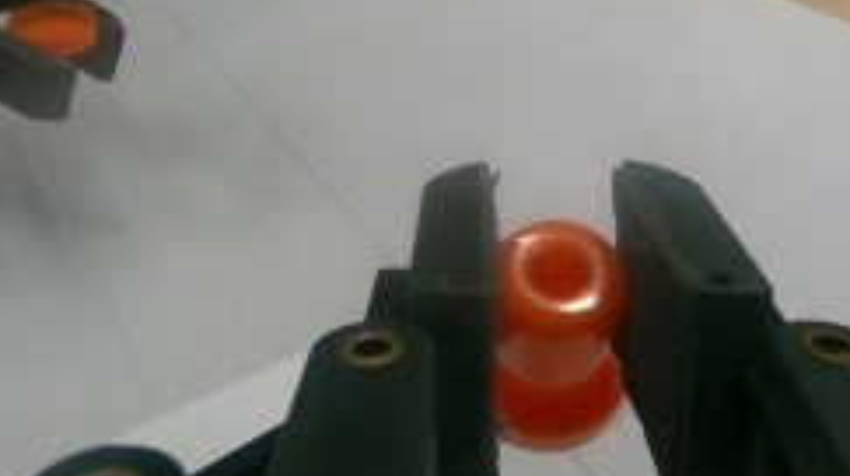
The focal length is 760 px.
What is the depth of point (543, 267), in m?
0.095
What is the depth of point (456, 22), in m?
0.431
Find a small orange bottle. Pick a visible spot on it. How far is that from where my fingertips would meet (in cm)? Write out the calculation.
Where the fingertips would meet: at (548, 229), depth ≈ 11.2 cm
Small orange bottle: at (564, 285), depth ≈ 9.4 cm
Forward = object depth − fingertip depth = 9.4 − 11.2 = -1.8 cm
Right of the fingertips ≈ 0.1 cm
Down from the fingertips ≈ 0.6 cm
Distance = √(forward² + right² + down²) = √((-1.8)² + 0.1² + 0.6²) = 1.9 cm
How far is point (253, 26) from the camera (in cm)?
43.5
